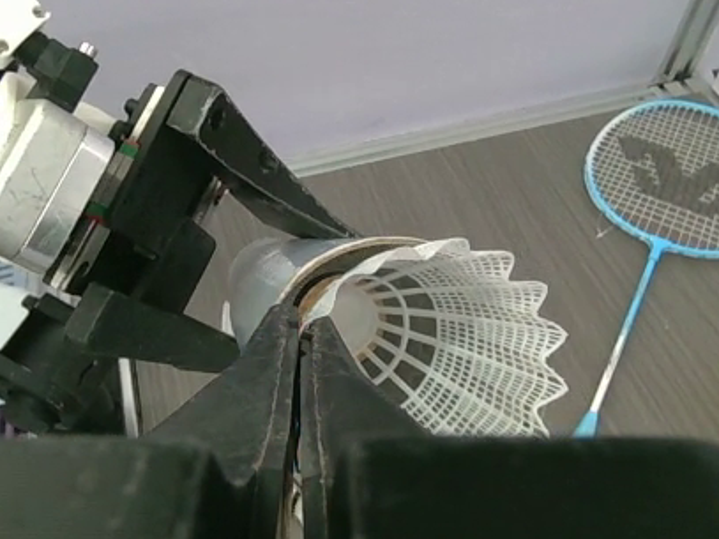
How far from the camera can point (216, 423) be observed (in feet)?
0.281

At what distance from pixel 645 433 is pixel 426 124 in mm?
445

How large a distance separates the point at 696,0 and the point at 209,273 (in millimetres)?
651

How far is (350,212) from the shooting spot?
72.3 cm

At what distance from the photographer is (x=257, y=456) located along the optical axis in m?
0.073

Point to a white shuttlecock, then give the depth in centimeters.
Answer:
[467, 333], 16.8 centimeters

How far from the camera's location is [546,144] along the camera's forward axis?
0.789m

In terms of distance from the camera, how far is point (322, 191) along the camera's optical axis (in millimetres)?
741

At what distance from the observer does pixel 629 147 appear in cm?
78.0

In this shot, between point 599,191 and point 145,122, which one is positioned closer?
point 145,122

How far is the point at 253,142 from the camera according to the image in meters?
0.253

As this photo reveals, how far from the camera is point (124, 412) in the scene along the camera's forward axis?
581mm

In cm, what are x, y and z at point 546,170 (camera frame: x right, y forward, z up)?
(20.3, 76.4, 10.8)

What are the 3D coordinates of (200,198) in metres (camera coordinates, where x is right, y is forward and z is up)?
(-0.063, 0.268, 0.028)

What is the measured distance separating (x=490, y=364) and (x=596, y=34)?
77.0cm

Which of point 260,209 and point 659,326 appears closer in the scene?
point 260,209

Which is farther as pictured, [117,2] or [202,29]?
[202,29]
